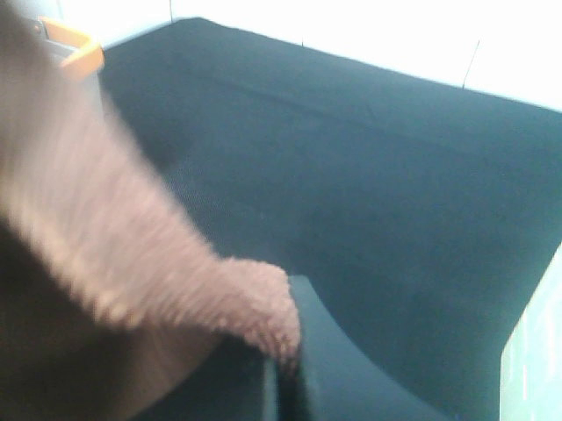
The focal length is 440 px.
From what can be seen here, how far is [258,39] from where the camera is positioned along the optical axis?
1.019 meters

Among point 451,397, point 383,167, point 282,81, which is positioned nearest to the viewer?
point 451,397

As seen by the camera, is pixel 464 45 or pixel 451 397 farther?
pixel 464 45

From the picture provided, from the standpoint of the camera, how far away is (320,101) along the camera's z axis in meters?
0.796

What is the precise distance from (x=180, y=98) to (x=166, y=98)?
24 mm

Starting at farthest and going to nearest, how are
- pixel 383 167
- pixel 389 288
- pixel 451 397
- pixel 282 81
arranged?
pixel 282 81 > pixel 383 167 > pixel 389 288 > pixel 451 397

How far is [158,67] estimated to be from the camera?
84.6cm

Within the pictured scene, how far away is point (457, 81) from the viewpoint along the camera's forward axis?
965 millimetres

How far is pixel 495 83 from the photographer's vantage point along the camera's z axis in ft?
3.098

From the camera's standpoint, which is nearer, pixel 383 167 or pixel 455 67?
pixel 383 167

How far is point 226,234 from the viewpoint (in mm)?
542

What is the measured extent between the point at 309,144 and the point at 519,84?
543 mm

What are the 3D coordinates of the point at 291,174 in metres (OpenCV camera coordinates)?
(0.014, -0.030, 0.623)

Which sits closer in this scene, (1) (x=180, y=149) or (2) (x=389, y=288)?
(2) (x=389, y=288)

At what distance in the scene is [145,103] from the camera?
743 millimetres

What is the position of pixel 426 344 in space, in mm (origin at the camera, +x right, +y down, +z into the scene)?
(150, 154, 456)

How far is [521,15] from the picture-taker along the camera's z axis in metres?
0.881

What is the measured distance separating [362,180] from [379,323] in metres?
0.224

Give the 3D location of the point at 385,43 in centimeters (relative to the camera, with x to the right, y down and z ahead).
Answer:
(22.9, -33.4, 96.9)

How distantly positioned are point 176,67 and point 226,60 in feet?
0.363

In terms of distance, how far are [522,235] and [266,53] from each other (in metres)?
0.626

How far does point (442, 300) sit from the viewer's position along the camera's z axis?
0.494 m

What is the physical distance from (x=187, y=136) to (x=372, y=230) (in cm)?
32.3
